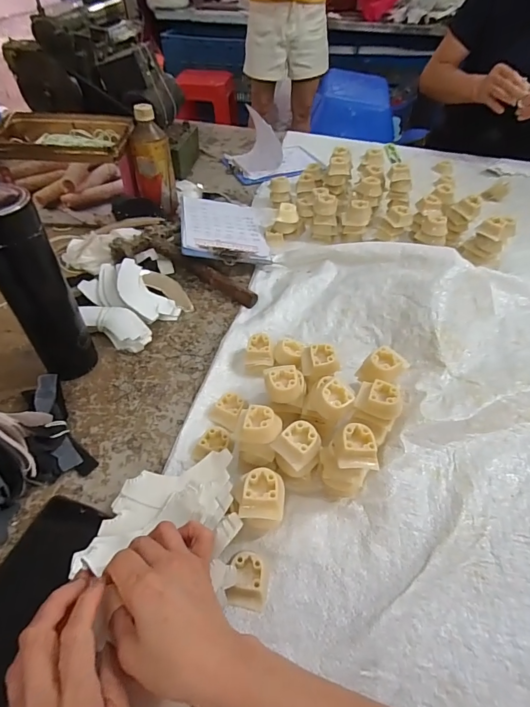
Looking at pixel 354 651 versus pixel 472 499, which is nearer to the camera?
pixel 354 651

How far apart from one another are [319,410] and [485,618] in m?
0.227

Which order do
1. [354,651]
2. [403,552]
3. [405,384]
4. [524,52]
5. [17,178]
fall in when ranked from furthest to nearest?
[524,52] > [17,178] > [405,384] > [403,552] > [354,651]

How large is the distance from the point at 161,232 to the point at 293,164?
46.2 cm

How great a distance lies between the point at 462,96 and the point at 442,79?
0.084 metres

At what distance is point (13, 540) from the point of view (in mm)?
366

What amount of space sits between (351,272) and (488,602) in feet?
1.453

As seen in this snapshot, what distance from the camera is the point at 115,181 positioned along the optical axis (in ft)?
2.209

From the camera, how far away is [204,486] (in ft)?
1.201

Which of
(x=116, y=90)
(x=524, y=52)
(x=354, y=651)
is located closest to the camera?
(x=354, y=651)

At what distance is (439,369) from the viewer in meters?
0.500

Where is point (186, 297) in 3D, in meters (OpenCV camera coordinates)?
(-0.123, -0.088, 0.612)

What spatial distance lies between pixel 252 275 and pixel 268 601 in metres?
0.469

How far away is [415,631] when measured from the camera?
0.325m

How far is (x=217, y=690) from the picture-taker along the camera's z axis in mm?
237

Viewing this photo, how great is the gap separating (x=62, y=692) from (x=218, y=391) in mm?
306

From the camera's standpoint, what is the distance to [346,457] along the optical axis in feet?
1.167

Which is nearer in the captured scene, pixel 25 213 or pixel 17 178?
pixel 25 213

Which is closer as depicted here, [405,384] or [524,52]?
[405,384]

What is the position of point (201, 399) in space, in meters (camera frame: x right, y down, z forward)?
(-0.078, 0.056, 0.474)

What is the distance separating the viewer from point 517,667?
31.1 centimetres

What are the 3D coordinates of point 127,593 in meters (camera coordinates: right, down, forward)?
(-0.093, 0.162, 0.262)

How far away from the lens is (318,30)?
165.9 cm
